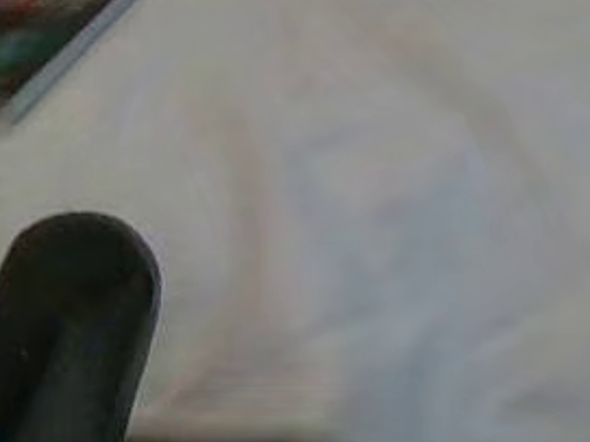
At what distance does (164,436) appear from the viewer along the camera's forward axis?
34.7cm

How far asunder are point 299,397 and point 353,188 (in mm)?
101

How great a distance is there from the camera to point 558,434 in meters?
0.304

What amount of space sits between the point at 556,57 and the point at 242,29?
17.8 centimetres

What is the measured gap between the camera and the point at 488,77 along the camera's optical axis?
463mm

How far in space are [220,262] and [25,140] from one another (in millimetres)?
125

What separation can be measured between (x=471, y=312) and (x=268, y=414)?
0.085m

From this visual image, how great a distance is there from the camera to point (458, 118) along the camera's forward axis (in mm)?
428

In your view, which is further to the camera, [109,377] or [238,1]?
[238,1]

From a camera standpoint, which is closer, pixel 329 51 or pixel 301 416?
pixel 301 416

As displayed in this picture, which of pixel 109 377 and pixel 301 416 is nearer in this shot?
pixel 109 377

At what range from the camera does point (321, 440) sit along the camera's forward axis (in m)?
0.325

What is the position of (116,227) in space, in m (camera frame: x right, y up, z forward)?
(-0.020, -0.001, 0.101)

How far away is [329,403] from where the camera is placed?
0.327 metres

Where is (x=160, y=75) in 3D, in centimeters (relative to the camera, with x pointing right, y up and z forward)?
(-7.0, 7.6, 46.7)

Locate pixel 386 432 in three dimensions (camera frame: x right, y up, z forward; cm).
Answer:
(3.3, -7.6, 31.7)

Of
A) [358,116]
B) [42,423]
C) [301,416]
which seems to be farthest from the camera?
[358,116]

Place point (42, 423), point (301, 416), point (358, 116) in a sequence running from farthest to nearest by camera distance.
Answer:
point (358, 116) > point (301, 416) > point (42, 423)

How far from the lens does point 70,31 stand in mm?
485

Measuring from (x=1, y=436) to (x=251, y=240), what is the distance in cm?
30.7

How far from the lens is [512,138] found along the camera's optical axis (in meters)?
0.413

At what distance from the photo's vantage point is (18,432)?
6.6 centimetres

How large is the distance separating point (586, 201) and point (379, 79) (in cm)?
13.5
